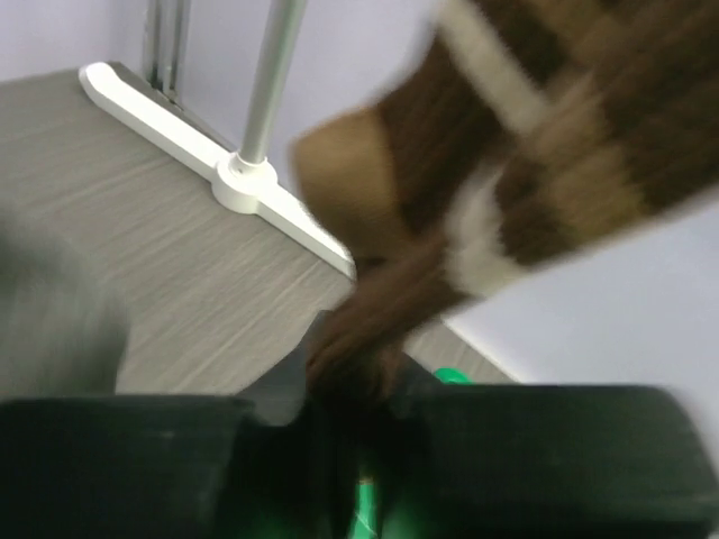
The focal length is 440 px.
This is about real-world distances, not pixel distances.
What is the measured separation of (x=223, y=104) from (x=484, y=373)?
407 mm

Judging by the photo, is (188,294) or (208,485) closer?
(208,485)

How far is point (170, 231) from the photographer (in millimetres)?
367

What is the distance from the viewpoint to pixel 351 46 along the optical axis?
39.6 centimetres

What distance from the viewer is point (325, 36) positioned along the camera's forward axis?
404 mm

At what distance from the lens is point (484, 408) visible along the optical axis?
34 millimetres

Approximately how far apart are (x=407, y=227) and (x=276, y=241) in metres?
0.355

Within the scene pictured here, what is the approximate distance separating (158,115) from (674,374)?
53.6 cm

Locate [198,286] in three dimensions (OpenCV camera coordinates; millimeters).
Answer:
(-128, 12, 346)

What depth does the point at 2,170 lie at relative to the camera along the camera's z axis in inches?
13.44

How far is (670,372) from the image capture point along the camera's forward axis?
0.395 meters

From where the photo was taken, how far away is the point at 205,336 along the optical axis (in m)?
0.324

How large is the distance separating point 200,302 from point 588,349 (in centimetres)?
35.7

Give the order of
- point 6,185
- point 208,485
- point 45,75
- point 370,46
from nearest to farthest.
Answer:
1. point 208,485
2. point 6,185
3. point 370,46
4. point 45,75

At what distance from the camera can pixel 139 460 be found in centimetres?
3.1

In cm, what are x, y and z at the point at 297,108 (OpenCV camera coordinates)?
(-6.6, -17.0, 45.7)

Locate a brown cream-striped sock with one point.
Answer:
(539, 147)

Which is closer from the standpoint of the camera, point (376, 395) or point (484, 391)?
point (484, 391)
